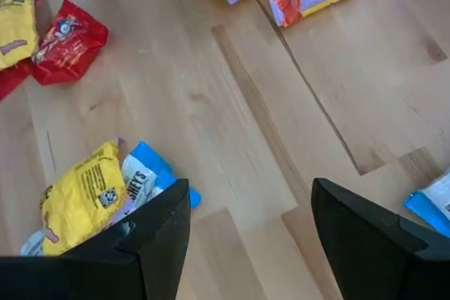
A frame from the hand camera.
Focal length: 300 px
Q1. Depth estimate for the yellow packet located at (x=85, y=197), please. (in m)
A1. I'd say 0.199 m.

Q2. What is the lateral distance, with direction, from the gripper tips to the yellow packet located at (x=85, y=197)? (in m)
A2. My estimate is 0.108 m to the left.

